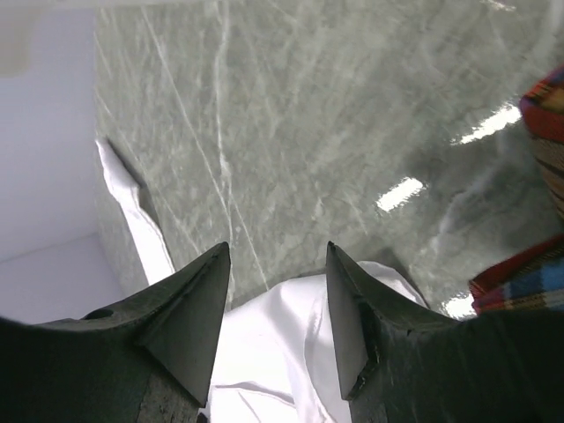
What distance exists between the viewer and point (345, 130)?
0.575 feet

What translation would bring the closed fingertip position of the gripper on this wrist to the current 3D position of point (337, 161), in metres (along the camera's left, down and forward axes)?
(-0.032, -0.044, 0.036)

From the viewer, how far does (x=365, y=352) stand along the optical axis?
7.1 cm

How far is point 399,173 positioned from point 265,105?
3.91 inches

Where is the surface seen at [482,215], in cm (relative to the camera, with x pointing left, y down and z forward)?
(-7.7, 0.2, 13.7)

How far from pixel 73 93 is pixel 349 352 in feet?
1.78

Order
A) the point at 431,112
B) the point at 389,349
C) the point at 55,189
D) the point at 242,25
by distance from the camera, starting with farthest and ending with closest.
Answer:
the point at 55,189 → the point at 242,25 → the point at 431,112 → the point at 389,349

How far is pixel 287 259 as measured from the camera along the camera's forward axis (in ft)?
0.83

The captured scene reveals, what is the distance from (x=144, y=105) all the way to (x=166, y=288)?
32.3cm

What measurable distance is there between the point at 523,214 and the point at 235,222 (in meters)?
0.21

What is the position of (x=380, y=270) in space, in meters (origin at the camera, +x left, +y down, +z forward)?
(-0.049, 0.032, 0.186)

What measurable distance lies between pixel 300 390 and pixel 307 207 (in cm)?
14.7

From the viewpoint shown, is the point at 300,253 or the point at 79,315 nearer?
the point at 300,253

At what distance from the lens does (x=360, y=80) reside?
0.521 feet

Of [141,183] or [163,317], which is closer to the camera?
[163,317]

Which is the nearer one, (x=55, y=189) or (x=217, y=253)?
(x=217, y=253)

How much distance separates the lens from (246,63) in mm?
217

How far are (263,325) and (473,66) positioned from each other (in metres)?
0.22

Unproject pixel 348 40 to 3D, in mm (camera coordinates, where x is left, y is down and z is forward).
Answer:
(-27, -77, 157)

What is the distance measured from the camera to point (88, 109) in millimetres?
525

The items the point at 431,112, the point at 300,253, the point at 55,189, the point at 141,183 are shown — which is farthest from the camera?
the point at 55,189

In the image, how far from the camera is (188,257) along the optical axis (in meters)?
0.41

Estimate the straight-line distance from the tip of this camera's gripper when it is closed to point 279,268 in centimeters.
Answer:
11.8

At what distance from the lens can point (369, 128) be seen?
0.537ft

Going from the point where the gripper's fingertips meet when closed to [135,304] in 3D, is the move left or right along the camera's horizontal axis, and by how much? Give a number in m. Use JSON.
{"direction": "left", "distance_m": 0.032}

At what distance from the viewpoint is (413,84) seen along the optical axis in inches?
5.54

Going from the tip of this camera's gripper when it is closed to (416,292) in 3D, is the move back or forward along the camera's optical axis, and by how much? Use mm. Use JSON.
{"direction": "forward", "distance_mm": 23}
